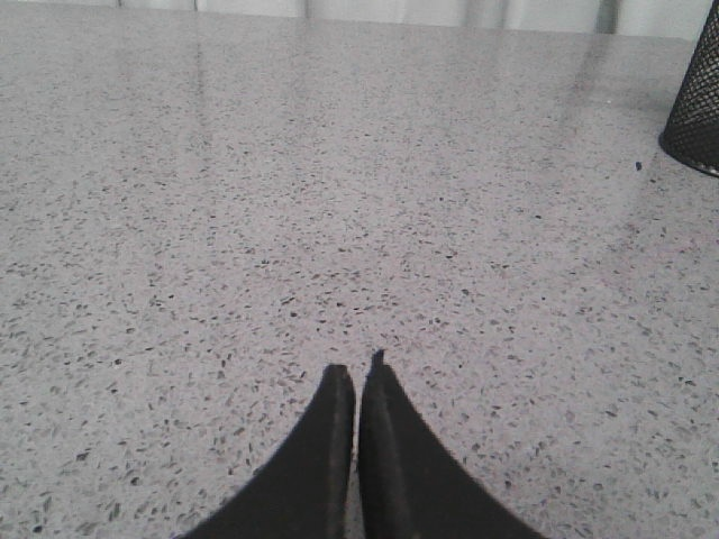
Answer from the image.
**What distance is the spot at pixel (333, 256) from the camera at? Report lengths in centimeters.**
approximately 22 cm

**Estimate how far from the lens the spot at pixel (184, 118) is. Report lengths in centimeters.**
approximately 33 cm

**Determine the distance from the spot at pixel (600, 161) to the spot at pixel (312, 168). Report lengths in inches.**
approximately 6 in

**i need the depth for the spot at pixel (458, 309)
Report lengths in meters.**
approximately 0.20 m

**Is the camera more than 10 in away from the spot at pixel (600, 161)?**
yes

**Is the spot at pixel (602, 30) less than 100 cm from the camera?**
yes

